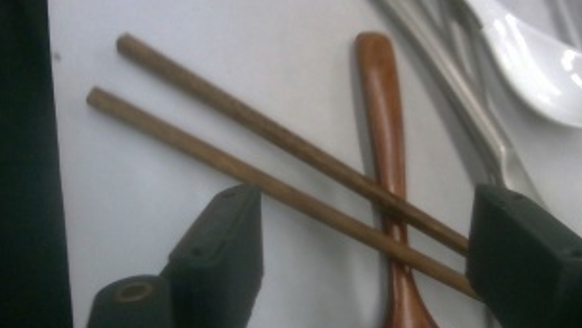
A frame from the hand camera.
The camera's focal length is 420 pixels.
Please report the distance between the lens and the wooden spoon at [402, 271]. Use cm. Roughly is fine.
That's 15 cm.

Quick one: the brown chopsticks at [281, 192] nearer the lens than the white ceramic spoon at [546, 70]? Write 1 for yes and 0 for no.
1

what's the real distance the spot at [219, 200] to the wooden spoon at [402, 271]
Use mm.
~83 mm

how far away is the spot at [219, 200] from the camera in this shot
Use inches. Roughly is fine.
The spot at [219, 200] sits about 4 in away.

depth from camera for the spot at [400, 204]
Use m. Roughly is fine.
0.15 m, roughly.

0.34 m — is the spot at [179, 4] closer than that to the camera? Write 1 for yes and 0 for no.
1

